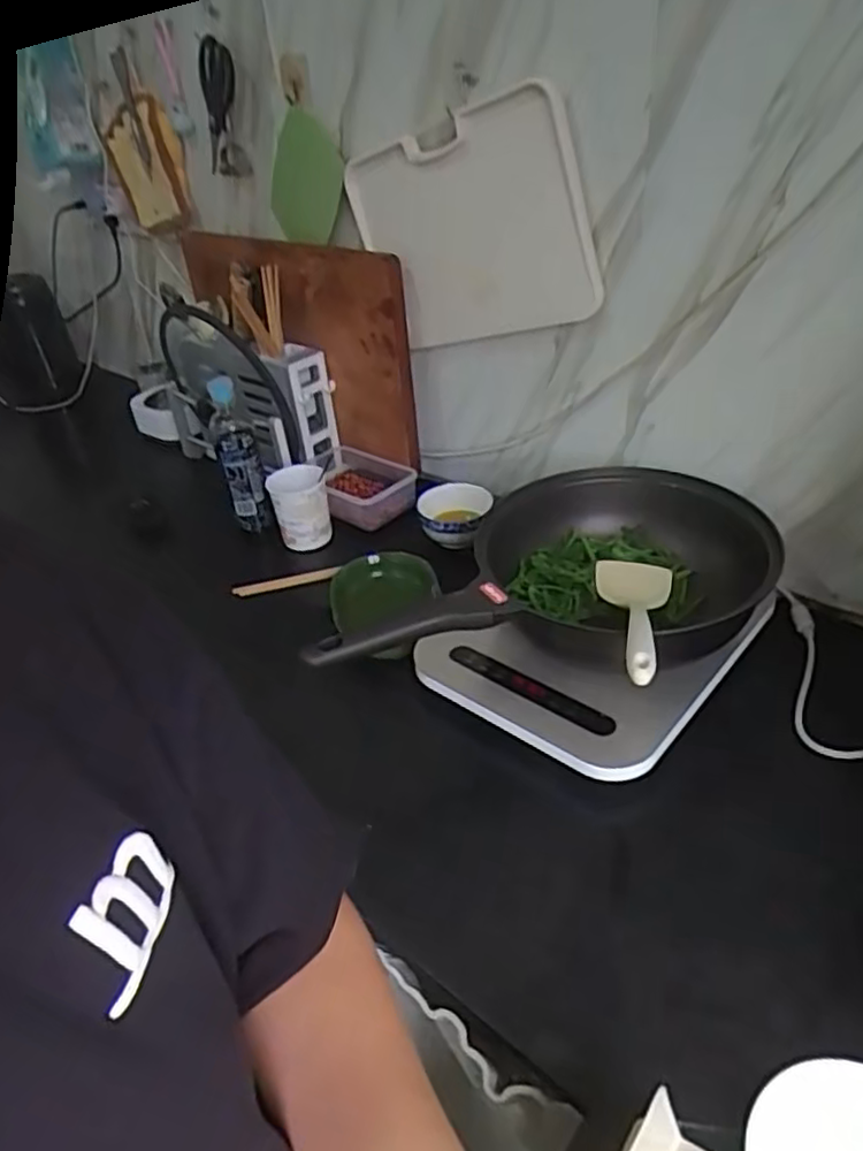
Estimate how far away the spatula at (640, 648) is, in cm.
75.6
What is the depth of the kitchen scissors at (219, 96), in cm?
106.2
